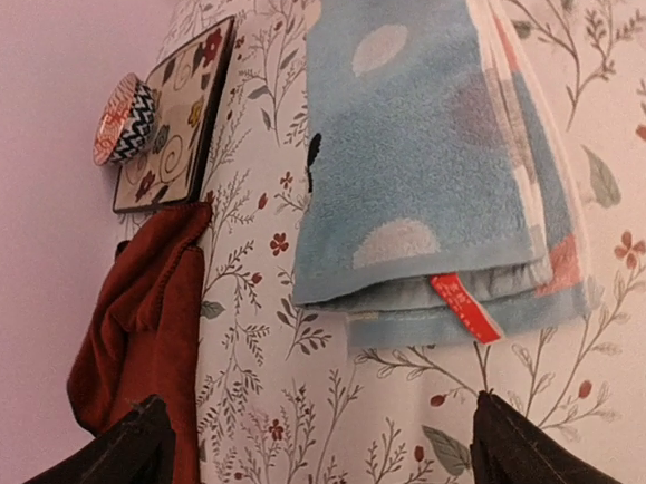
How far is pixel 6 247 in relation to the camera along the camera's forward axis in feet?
1.14

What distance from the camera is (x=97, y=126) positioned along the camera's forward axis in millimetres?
420

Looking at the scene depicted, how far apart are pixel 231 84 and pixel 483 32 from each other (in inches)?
9.88

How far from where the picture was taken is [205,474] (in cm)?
27.3

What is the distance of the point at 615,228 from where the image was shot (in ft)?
0.43

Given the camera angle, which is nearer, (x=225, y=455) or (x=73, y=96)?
(x=225, y=455)

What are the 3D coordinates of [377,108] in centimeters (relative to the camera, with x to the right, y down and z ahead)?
(2.9, -7.1, 19.3)

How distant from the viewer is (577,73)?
0.15 metres

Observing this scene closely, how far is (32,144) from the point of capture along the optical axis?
371 mm

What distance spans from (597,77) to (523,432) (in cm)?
16.7

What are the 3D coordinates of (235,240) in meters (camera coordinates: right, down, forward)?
(-0.068, -0.001, 0.291)

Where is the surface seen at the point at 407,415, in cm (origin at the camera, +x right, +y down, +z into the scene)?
(4.3, 8.9, 17.9)

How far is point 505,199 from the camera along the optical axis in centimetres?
15.0

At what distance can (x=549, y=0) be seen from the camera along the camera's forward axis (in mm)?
158

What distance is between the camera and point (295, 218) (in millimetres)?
254

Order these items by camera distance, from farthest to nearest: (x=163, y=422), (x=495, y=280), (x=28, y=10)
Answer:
(x=28, y=10)
(x=495, y=280)
(x=163, y=422)

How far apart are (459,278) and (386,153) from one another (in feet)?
0.24

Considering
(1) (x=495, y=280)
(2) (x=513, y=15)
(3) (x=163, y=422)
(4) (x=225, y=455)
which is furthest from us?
(4) (x=225, y=455)

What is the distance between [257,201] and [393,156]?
0.13m

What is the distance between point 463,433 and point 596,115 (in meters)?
0.16

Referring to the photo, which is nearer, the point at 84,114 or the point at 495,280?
the point at 495,280

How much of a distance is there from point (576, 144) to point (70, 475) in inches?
8.34

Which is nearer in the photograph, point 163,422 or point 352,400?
point 163,422
